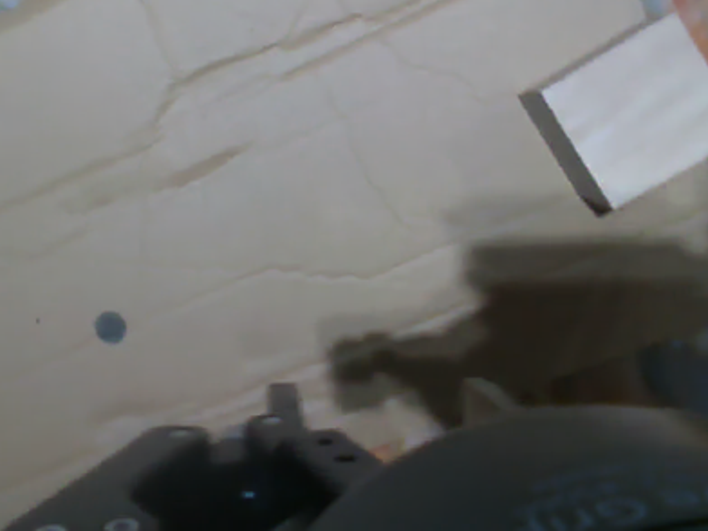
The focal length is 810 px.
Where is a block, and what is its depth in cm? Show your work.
Location: (634, 116)
Edge pixels: (596, 53), (670, 177)
Span in the image = sqrt((670 - 596)^2 + (177 - 53)^2) = 144 px
Physical span: about 6.0 cm
Distance from the camera = focal length * physical span / span in the image = 810 * 6.0 / 144 = 33.8 cm
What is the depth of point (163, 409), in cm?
44.9
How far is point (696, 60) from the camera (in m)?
0.33
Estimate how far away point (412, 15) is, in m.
0.40
